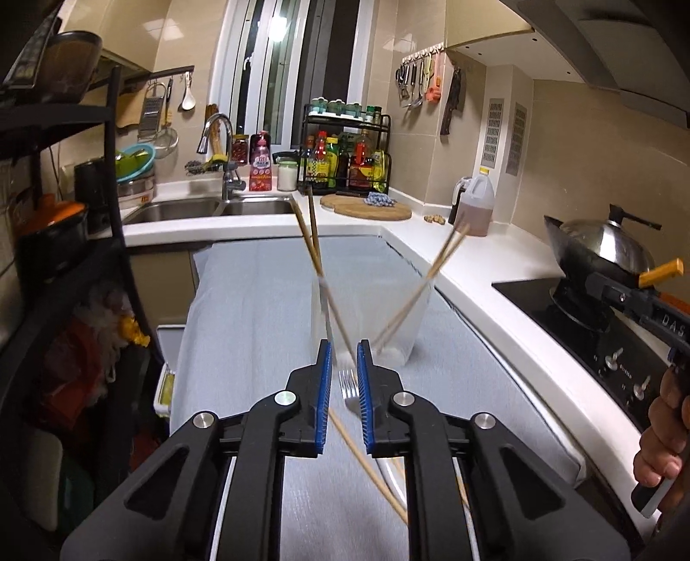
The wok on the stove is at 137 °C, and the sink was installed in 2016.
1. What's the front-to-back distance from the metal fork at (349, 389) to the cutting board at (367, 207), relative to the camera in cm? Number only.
59.8
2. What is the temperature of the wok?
137 °C
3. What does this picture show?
It shows a kitchen seen from behind a black two-jaw gripper, with chopsticks and a fork on a grey-covered surface in front of it.
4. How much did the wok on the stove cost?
I can't tell the wok's price from a photo.
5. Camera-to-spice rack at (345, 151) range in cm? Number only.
113.1
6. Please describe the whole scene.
A black gripper with blue-edged jaws reaches over a grey-covered surface holding chopsticks, a fork and a translucent container. White counters run around it, with a sink and a rack of bottles at the back and a wok on a black stove at the right. A hand holding a black device is at the right edge, and dark shelves stand on the left.
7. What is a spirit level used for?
A spirit level is used to check whether a surface is perfectly horizontal or vertical.
